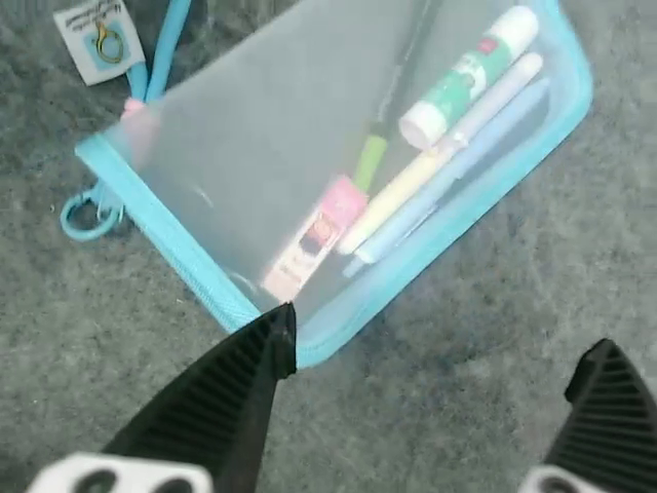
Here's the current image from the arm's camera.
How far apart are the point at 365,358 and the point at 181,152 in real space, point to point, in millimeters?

125 millimeters or so.

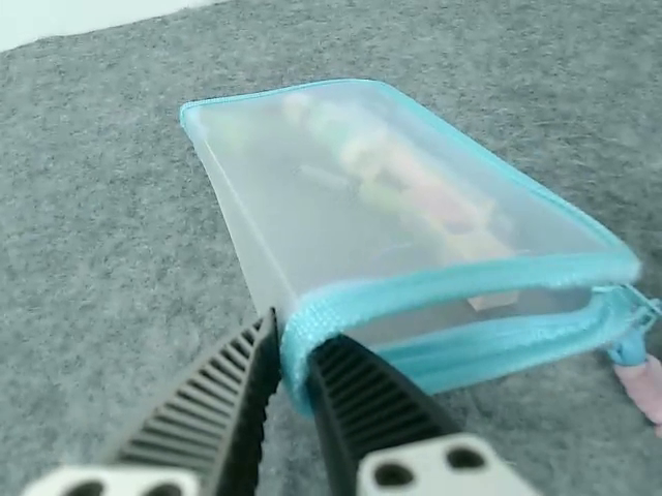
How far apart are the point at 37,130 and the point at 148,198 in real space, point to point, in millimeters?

109 millimeters or so.

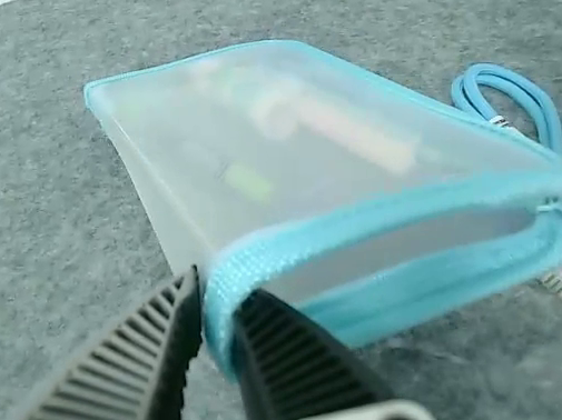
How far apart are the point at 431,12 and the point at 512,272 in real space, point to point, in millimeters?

218 millimeters or so.

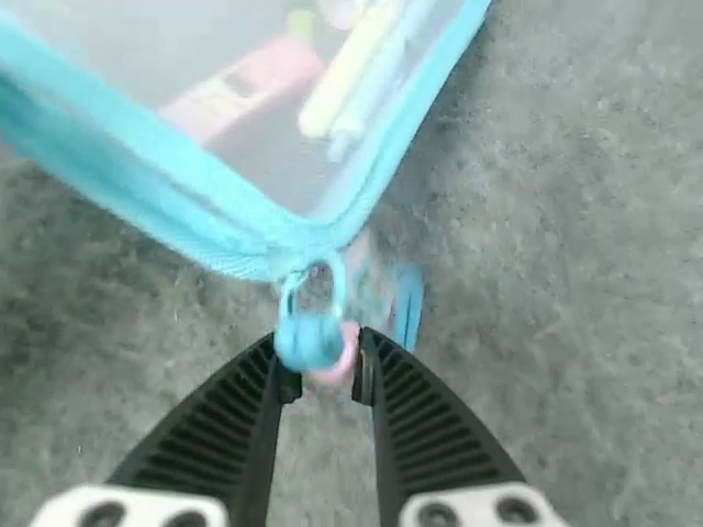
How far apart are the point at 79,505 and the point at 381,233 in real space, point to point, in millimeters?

175 millimeters or so.

